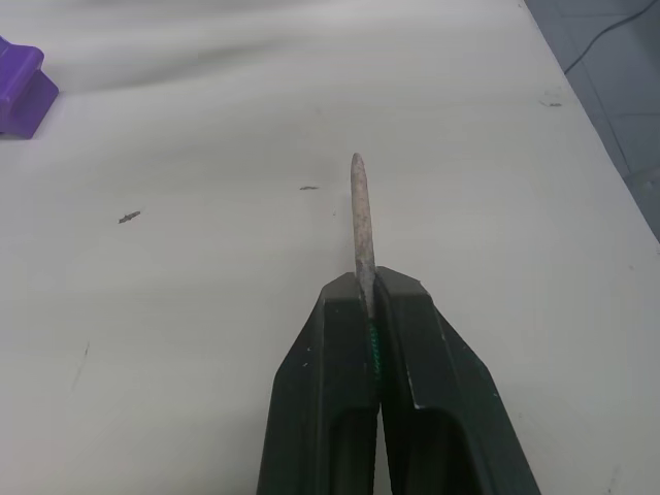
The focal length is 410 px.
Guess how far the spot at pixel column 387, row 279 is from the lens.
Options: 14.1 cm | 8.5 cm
8.5 cm
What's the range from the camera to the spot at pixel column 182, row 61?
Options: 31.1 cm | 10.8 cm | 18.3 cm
18.3 cm
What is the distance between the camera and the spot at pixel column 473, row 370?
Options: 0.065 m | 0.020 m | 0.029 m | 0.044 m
0.065 m
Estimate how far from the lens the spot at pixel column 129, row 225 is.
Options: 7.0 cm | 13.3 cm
13.3 cm
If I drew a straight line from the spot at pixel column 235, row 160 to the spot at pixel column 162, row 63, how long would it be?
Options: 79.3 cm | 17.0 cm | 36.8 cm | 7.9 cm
7.9 cm
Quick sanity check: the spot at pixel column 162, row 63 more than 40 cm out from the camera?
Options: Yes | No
No
